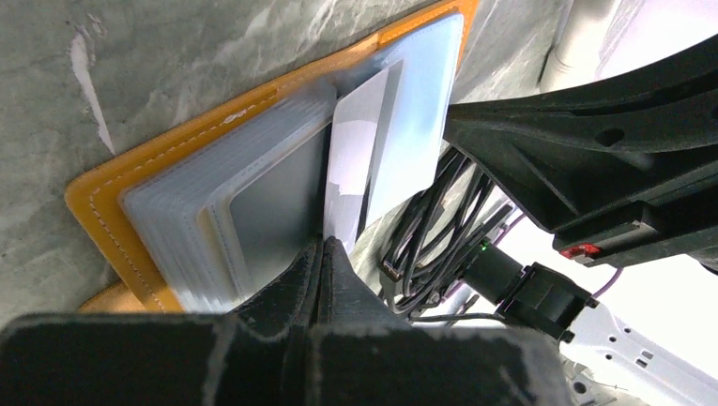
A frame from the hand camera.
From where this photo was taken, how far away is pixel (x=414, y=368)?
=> roughly 3.2 centimetres
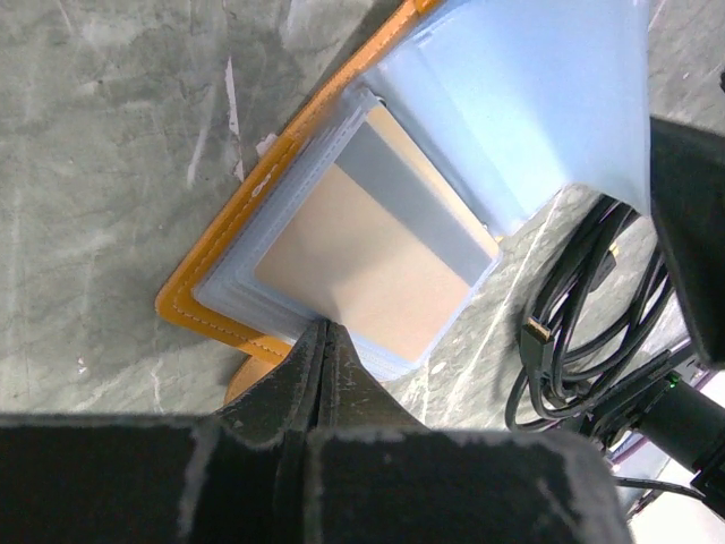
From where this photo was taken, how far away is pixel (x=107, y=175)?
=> roughly 10.5 centimetres
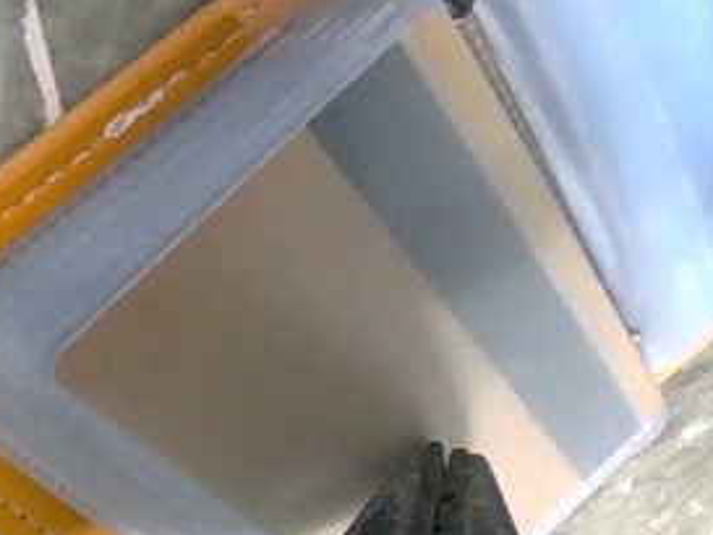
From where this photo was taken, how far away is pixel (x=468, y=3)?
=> roughly 12.5 centimetres
